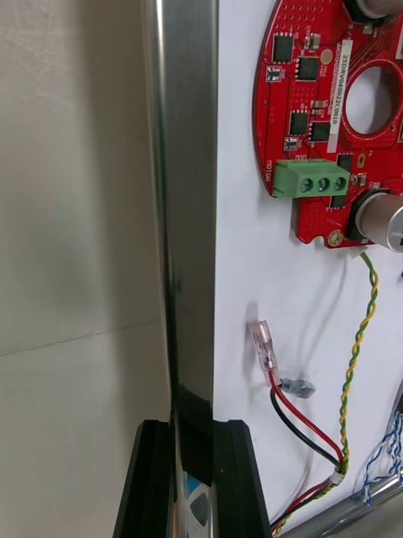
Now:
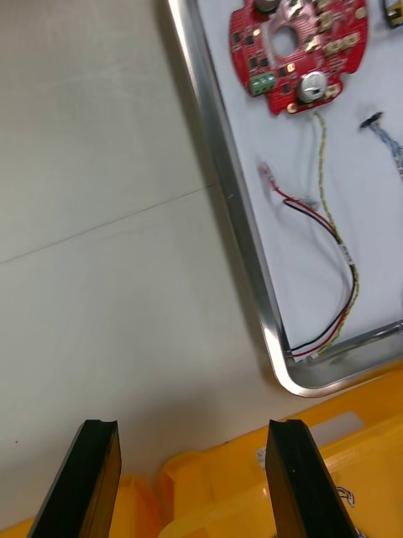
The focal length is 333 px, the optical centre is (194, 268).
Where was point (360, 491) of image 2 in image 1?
out of view
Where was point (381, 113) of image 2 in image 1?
out of view
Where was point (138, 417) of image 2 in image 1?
out of view
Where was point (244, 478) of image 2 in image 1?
out of view
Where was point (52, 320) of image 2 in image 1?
out of view
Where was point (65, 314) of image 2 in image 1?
out of view
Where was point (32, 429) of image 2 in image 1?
out of view
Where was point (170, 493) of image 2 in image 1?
out of view
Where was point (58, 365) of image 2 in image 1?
out of view
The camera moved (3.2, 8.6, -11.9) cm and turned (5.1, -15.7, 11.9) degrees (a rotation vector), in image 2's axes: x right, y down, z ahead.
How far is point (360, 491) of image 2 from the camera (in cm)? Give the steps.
In image 1: out of view, so can't triangulate
Depth by eye ≈ 34.1 cm
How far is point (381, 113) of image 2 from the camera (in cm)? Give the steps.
In image 1: out of view, so can't triangulate
Depth by eye ≈ 24.9 cm
